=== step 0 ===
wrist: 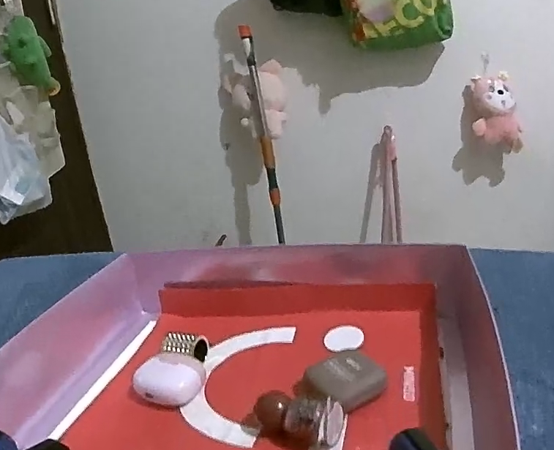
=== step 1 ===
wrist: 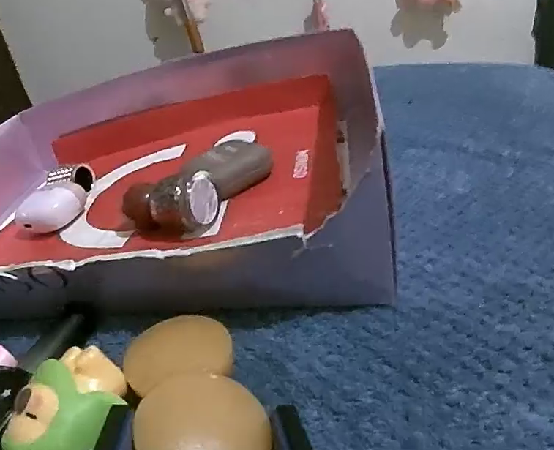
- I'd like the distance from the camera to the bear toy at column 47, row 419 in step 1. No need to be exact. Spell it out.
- one hundred four millimetres
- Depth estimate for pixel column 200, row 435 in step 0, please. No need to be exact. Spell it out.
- two hundred sixty-five millimetres
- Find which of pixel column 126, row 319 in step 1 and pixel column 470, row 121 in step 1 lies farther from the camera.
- pixel column 470, row 121 in step 1
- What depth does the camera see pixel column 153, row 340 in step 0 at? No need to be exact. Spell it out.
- three hundred eighty-four millimetres
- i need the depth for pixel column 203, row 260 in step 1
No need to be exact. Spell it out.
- one hundred fifty millimetres
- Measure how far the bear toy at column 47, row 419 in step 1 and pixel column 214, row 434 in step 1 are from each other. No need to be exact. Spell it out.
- forty-eight millimetres
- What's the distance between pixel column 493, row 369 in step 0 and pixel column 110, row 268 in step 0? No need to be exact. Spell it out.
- three hundred twenty-nine millimetres
